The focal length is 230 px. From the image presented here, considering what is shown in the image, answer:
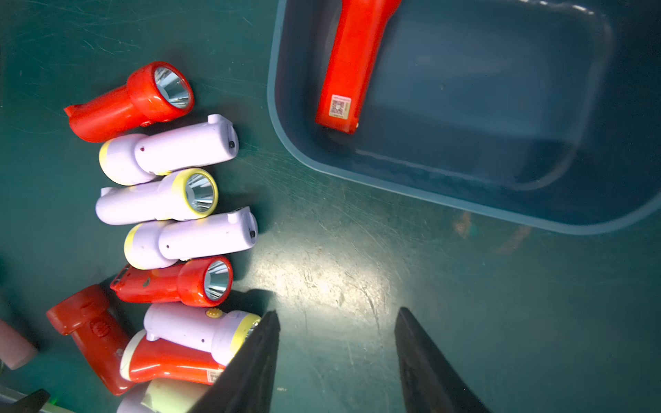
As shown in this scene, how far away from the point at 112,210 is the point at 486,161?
1.175 feet

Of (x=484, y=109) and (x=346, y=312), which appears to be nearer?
(x=484, y=109)

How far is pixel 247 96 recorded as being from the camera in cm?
22.9

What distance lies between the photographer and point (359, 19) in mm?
172

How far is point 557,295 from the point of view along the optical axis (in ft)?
0.675

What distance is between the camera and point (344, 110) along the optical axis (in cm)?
18.4

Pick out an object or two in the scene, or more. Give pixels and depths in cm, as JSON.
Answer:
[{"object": "box", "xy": [482, 89], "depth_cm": 19.3}]

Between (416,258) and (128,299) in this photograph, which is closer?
(416,258)

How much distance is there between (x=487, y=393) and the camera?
228 millimetres

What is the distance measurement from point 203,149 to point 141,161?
6.5cm

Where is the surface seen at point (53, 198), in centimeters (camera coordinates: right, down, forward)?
(-34.9, -0.2, 29.3)

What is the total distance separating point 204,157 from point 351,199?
5.55 inches

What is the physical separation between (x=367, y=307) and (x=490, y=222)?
13.8 centimetres

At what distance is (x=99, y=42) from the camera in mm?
251

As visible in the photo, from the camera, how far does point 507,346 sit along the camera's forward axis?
0.718 feet

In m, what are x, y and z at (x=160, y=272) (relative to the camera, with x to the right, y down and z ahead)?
(-0.173, 0.069, 0.237)

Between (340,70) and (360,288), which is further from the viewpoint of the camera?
(360,288)

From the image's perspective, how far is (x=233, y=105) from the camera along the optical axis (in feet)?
0.765
